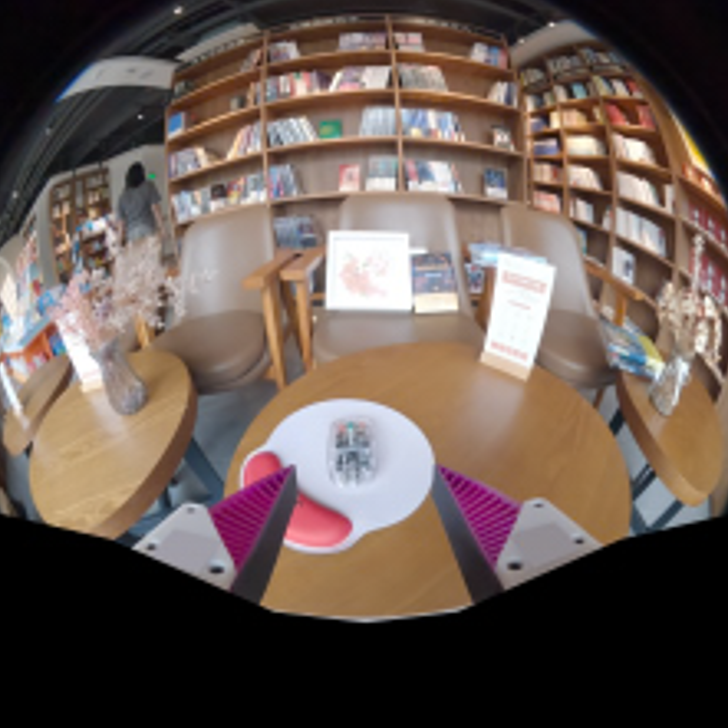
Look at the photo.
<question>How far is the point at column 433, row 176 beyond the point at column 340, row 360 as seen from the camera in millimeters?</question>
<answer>985 millimeters.</answer>
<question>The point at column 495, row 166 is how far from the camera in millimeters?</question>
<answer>1645 millimeters.</answer>
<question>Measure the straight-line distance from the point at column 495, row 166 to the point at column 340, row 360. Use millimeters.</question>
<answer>2136 millimeters.</answer>
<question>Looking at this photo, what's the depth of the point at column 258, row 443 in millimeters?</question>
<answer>395 millimeters.</answer>
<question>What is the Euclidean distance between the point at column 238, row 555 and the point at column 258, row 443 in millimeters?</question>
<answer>346 millimeters.</answer>
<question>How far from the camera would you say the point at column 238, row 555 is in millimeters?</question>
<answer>73 millimeters.</answer>
